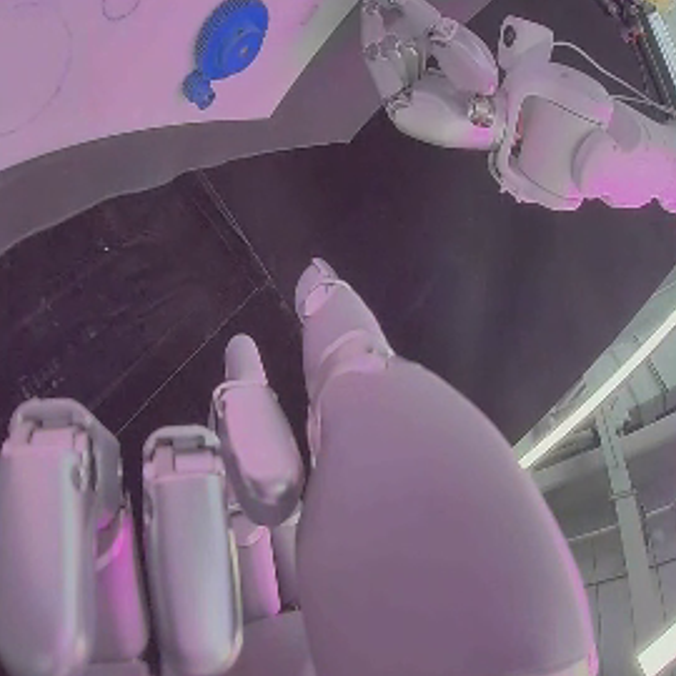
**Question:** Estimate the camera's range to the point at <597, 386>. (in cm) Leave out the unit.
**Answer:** 218.7

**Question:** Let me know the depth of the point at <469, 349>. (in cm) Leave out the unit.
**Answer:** 114.7

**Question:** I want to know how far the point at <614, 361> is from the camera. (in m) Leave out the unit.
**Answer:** 2.209

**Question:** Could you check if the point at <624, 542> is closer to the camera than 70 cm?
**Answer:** no

